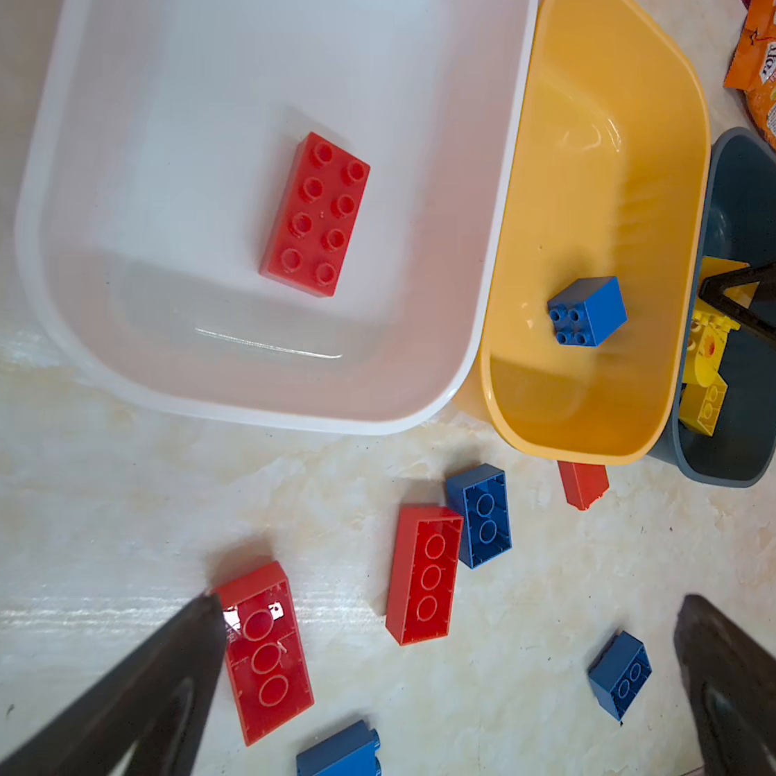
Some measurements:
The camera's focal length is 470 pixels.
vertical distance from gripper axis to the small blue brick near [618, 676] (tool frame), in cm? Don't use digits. twenty-nine centimetres down
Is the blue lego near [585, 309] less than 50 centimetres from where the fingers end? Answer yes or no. yes
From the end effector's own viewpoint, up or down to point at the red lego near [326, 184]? up
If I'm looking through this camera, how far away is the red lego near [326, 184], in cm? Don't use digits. twenty-two centimetres
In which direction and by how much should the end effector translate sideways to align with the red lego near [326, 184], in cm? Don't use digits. five centimetres left
